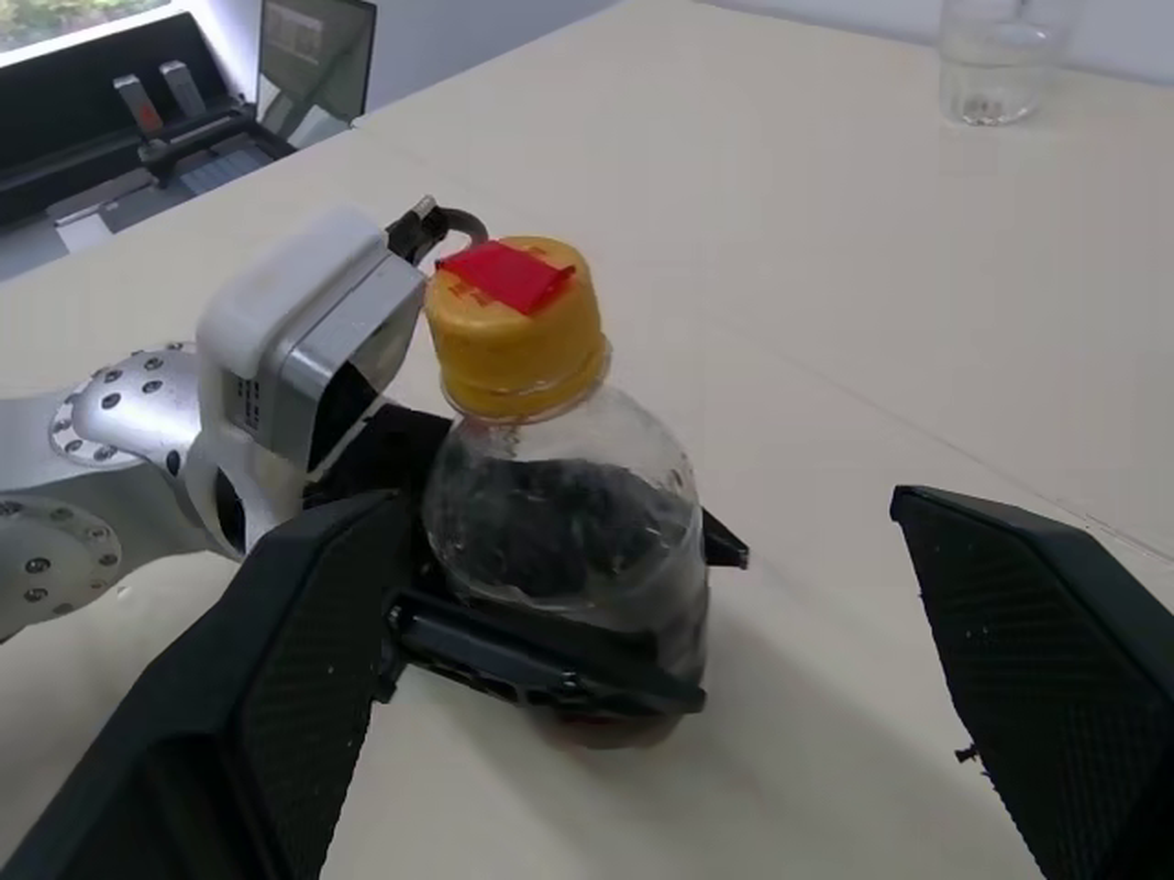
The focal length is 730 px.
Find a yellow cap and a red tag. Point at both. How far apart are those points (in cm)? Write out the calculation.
Yellow cap: at (510, 365), depth ~ 11.9 cm
Red tag: at (510, 275), depth ~ 11.8 cm
Difference in the image plane ~ 1.5 cm
Depth difference = 11.9 - 11.8 = 0.1 cm
Distance = sqrt(difference in the image plane**2 + depth difference**2) = sqrt(1.5**2 + 0.1**2) = 1.5 cm
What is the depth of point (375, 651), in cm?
8.7
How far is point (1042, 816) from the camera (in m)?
0.072
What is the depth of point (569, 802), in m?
0.226
